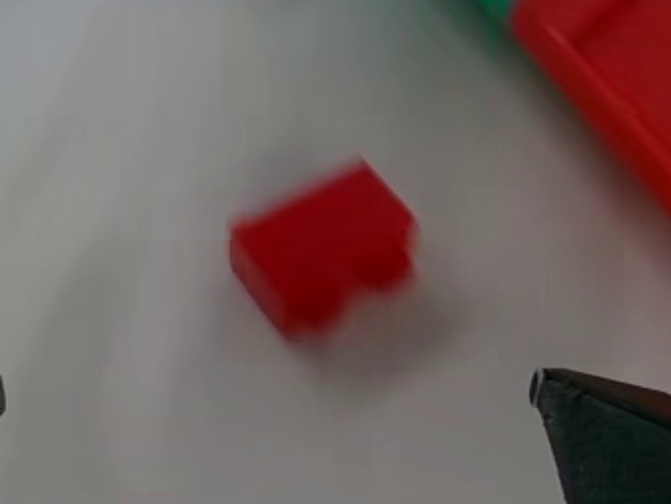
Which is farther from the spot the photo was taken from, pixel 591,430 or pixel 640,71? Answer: Pixel 640,71 lies farther out.
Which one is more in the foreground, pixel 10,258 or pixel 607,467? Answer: Closer: pixel 607,467
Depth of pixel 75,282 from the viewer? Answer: It's 161 mm away.
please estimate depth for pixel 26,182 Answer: Roughly 173 mm.
